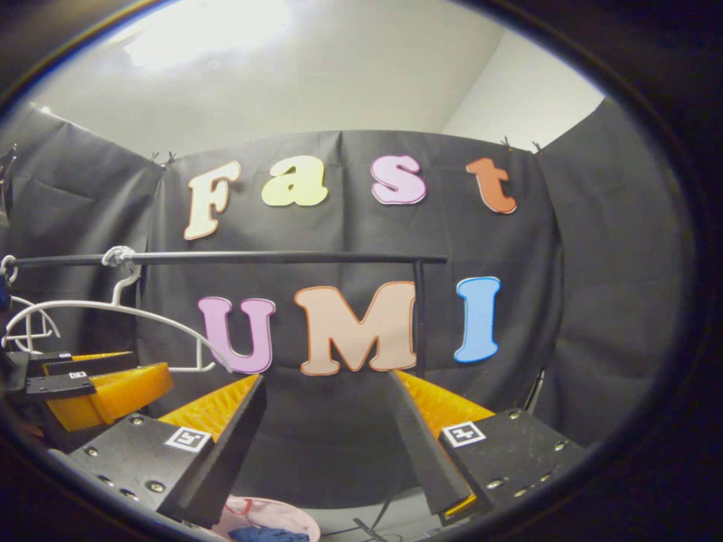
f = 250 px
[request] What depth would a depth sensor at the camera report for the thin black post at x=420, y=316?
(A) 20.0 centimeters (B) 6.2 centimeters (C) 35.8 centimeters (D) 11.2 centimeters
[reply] (C) 35.8 centimeters
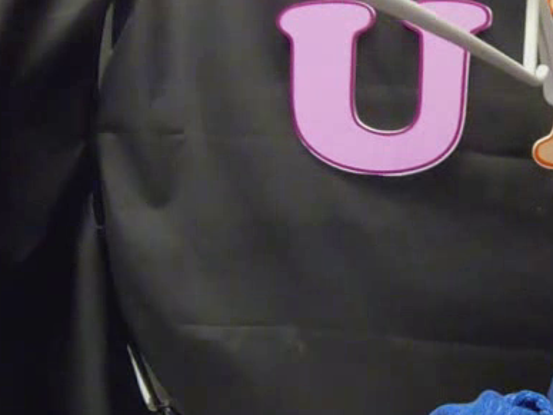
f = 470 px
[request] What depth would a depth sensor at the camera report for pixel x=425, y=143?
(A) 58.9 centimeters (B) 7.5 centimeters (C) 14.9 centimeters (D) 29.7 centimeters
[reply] (A) 58.9 centimeters
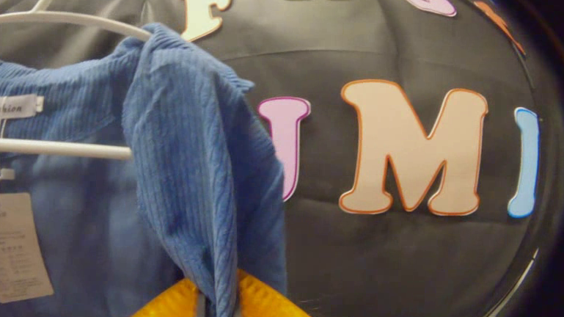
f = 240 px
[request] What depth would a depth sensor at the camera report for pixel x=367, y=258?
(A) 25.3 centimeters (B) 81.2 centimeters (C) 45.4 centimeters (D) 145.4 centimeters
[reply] (C) 45.4 centimeters
